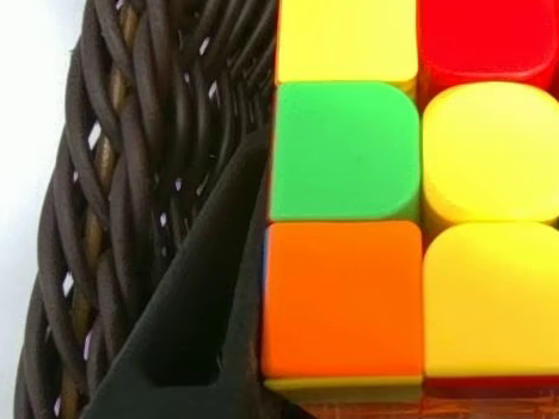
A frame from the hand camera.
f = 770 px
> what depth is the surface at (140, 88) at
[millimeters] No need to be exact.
About 117 mm
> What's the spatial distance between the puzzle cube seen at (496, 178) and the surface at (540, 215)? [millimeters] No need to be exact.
About 7 mm
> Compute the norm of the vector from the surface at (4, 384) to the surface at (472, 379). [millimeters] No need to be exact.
About 191 mm
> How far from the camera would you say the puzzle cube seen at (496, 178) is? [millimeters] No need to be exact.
About 95 mm
